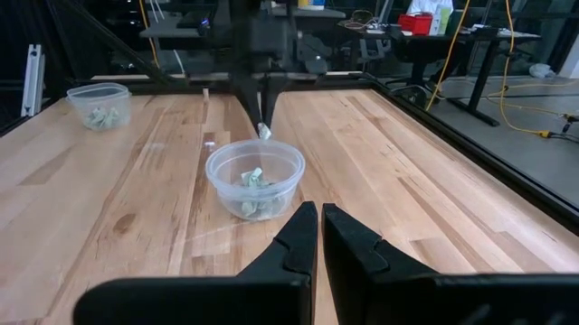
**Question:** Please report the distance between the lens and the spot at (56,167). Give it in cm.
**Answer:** 39.1

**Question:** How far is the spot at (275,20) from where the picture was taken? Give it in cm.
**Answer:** 32.6

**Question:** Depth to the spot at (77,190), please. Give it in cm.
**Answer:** 35.0

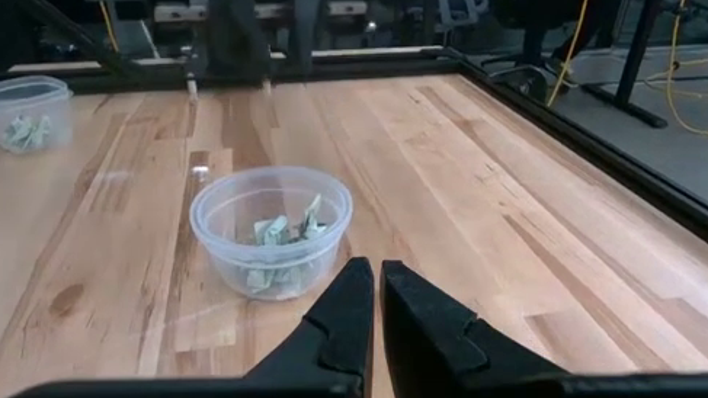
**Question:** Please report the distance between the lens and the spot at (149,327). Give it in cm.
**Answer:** 28.3

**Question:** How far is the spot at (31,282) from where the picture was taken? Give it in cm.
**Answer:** 31.3

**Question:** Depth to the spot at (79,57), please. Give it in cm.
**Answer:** 71.2

